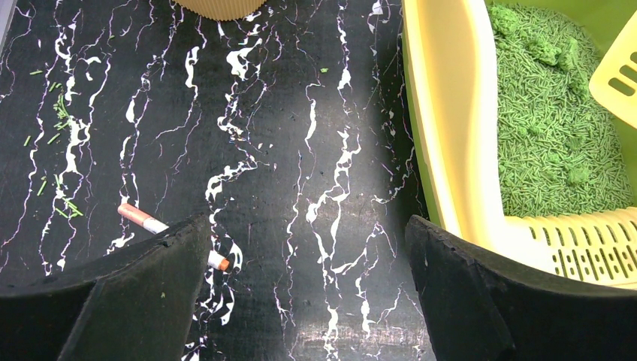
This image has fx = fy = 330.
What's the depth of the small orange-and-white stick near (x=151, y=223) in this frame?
32.2 cm
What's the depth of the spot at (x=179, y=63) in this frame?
36.9 cm
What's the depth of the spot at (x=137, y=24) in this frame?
37.5 cm
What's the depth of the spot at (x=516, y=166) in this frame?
35.6 cm
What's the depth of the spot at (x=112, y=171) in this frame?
33.7 cm
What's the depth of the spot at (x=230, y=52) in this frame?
37.7 cm
